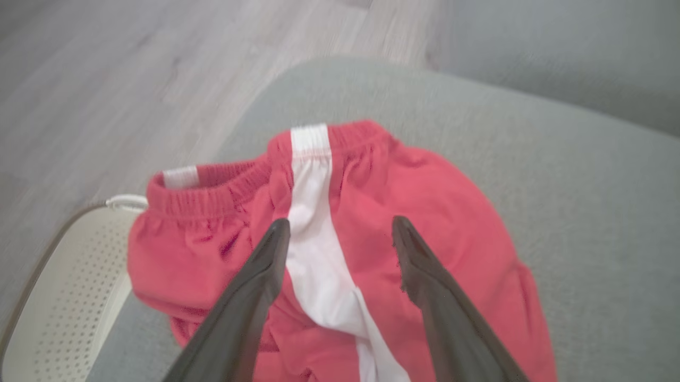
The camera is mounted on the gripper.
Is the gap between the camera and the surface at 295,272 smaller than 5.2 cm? No
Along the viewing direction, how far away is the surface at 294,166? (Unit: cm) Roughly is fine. 14 cm
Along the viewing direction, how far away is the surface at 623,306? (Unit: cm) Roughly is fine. 14 cm
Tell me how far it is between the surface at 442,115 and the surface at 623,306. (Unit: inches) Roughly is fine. 7 in
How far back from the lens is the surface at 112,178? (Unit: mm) 631 mm
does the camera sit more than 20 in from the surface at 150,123 Yes
